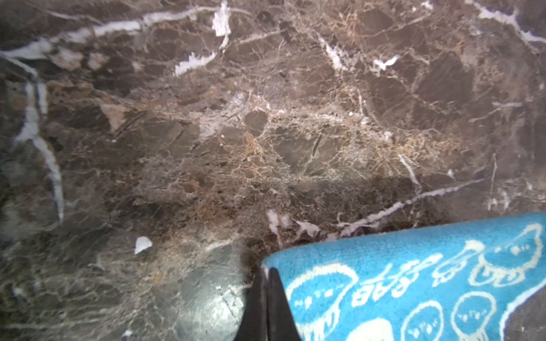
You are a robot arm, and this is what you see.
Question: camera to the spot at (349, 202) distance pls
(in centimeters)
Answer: 16 cm

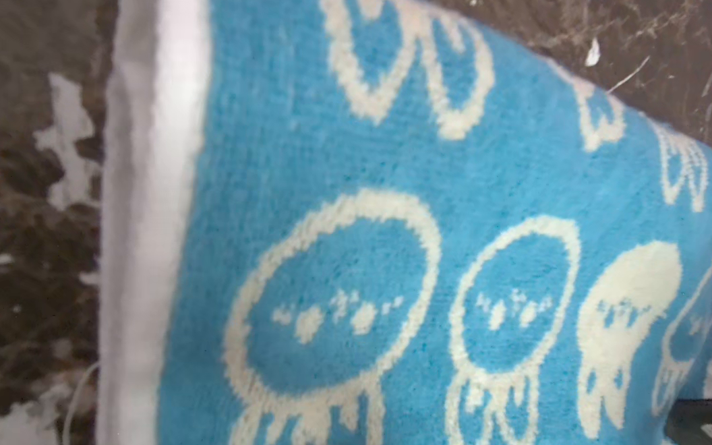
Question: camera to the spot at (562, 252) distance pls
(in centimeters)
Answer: 13 cm

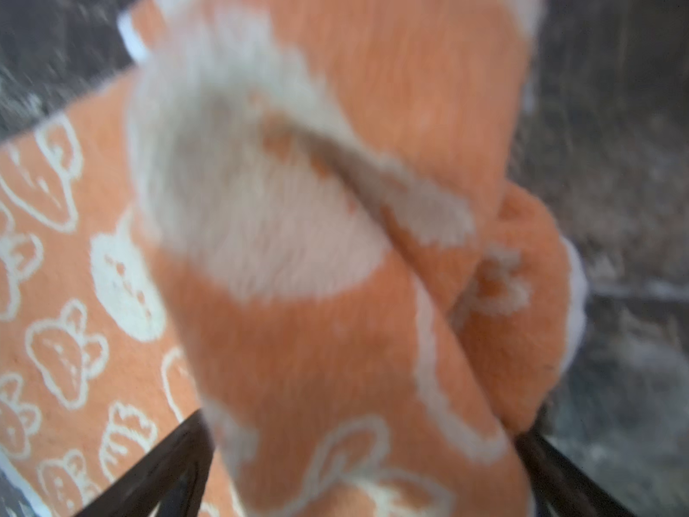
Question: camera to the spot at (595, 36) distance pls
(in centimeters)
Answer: 7 cm

